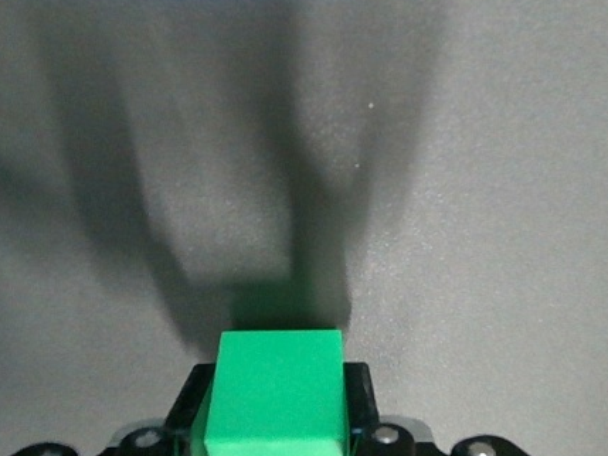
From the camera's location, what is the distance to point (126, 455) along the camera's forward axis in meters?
0.115

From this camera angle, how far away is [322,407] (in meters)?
0.133

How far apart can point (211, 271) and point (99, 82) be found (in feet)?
0.187

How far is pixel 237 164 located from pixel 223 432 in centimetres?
6.3

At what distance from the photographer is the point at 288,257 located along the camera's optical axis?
0.491ft

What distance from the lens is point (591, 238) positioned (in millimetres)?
150

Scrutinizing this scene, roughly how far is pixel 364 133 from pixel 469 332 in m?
0.075

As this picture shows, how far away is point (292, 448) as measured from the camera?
12.8 cm

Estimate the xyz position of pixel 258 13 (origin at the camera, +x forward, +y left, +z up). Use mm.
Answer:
(114, 10, 45)

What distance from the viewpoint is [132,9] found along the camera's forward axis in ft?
0.370

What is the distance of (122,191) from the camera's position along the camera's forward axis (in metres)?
0.137

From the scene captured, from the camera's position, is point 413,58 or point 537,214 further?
point 537,214

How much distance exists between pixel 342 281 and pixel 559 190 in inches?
2.46

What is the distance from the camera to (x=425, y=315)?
163mm

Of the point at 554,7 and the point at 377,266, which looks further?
the point at 377,266

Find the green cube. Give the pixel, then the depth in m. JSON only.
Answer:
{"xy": [274, 418], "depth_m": 0.131}

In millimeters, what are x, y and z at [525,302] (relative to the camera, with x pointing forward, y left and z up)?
(162, -66, -22)
